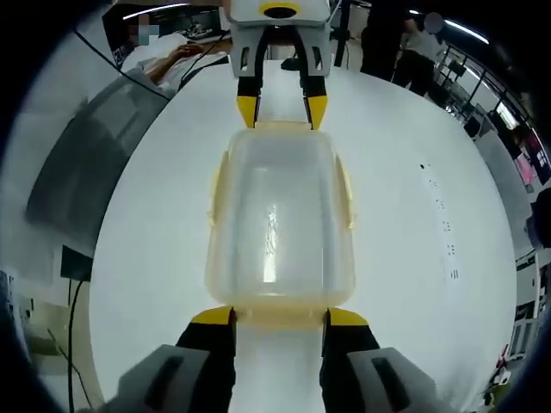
[request] What's the camera's distance to point <367, 157>? Roughly is fine.
[reply] 26 cm or so.
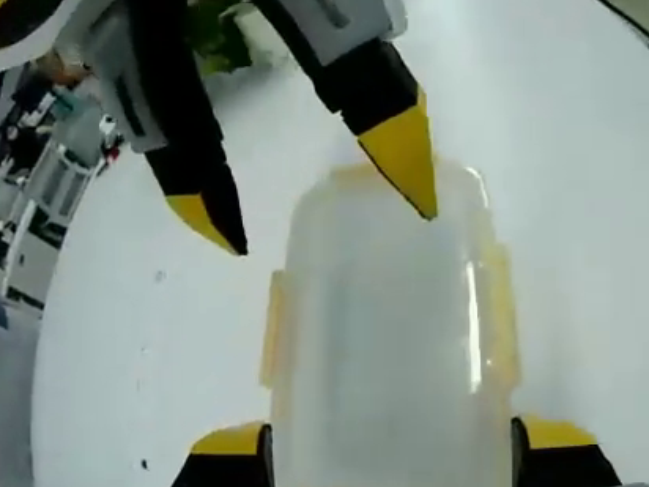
[request] What's the camera's distance to point <240, 259>? Roughly is fine.
[reply] 30 cm or so.
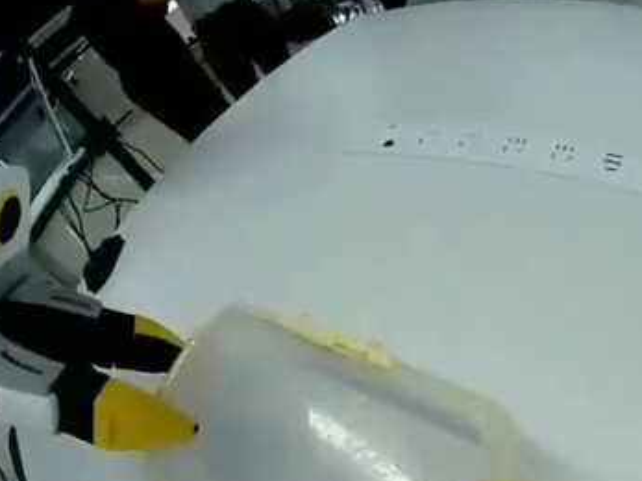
[request] What's the camera's distance to point <568, 67>? Roughly is fine.
[reply] 36 cm or so.
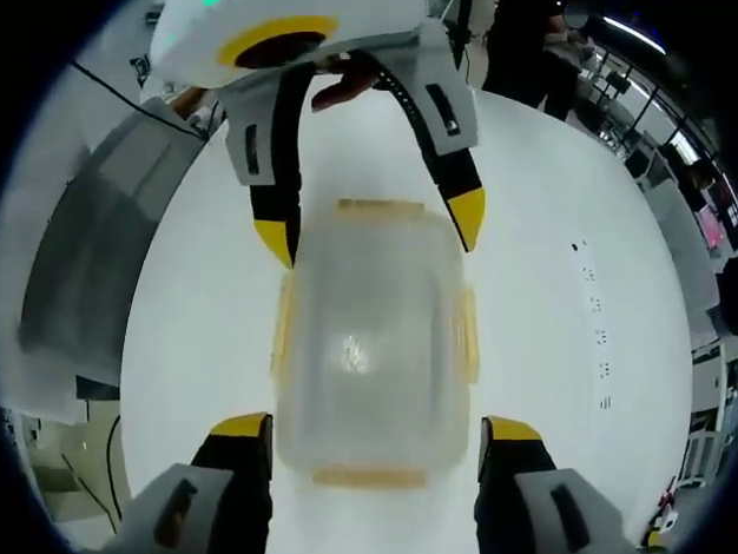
[request] What's the camera's distance to point <544, 309>? Roughly is fine.
[reply] 21 cm or so.
